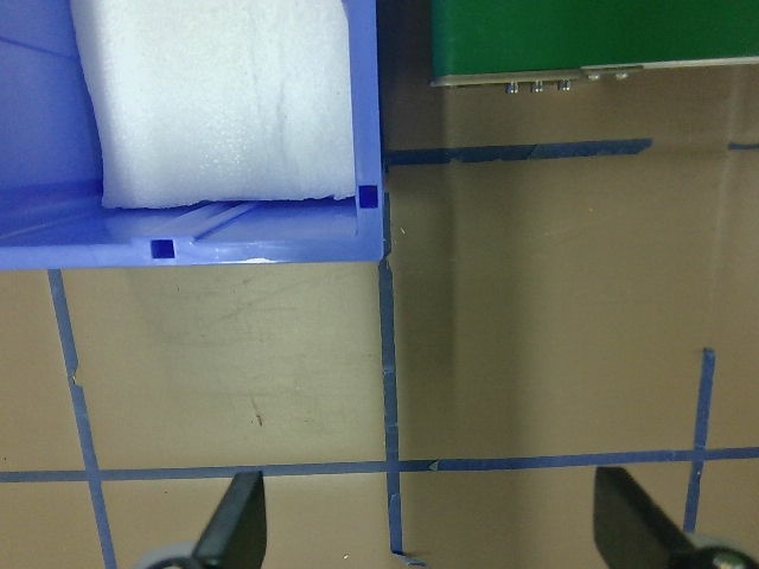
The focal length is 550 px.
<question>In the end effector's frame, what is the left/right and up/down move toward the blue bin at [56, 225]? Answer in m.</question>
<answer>Left: 0.195m, then up: 0.074m.</answer>
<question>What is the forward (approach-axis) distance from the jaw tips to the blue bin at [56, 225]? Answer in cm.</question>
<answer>15.2cm.</answer>
